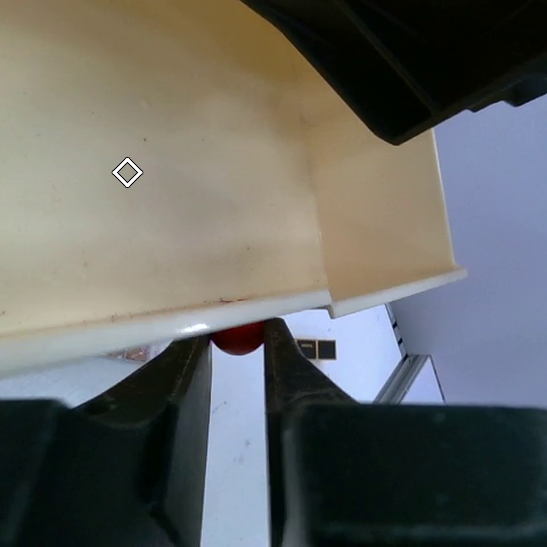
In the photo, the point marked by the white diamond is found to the left of the gripper.
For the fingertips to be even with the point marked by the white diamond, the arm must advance 4.8 cm.
